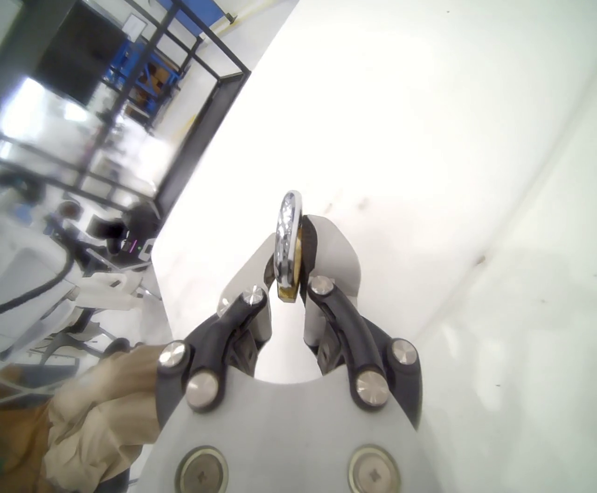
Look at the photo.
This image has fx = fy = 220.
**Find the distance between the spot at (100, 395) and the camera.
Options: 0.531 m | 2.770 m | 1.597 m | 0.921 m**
0.531 m

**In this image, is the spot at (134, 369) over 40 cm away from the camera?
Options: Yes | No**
Yes

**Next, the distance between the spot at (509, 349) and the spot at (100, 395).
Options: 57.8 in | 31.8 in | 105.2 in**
31.8 in

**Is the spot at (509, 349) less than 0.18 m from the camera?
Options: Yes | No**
Yes

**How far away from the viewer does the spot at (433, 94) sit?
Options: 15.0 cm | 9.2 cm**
15.0 cm

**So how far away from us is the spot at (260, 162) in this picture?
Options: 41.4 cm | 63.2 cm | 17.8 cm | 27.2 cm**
27.2 cm

